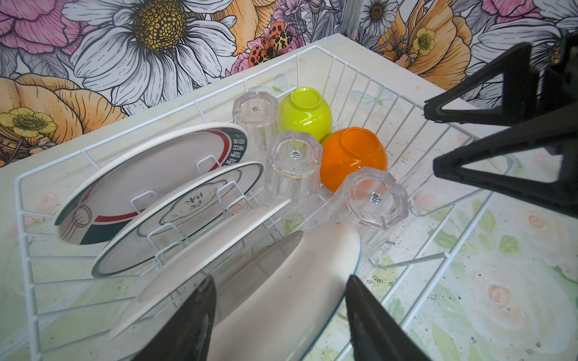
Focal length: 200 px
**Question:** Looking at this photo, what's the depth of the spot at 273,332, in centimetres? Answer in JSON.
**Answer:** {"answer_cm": 8.7}

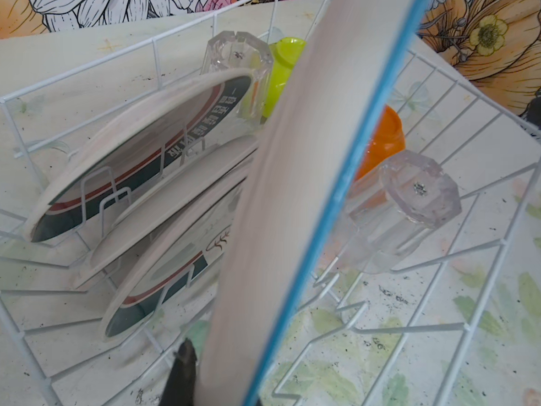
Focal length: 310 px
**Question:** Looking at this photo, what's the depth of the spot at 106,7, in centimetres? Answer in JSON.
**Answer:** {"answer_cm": 42.2}

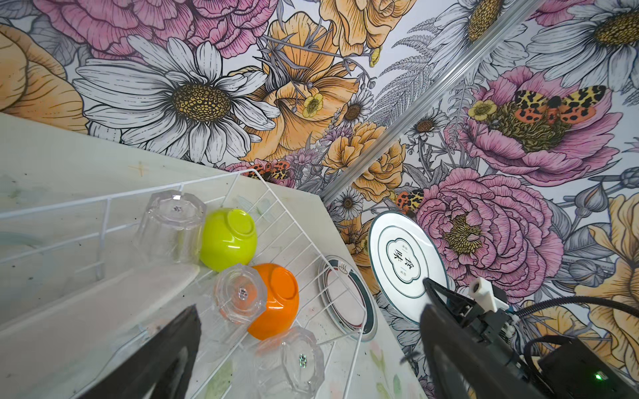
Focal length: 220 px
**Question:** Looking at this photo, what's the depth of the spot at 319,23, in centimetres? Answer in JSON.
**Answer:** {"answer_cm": 43.3}

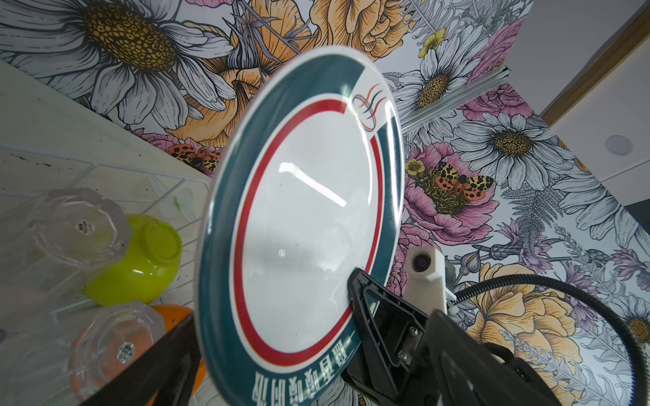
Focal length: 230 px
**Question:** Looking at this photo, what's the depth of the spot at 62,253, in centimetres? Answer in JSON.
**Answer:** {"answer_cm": 16.1}

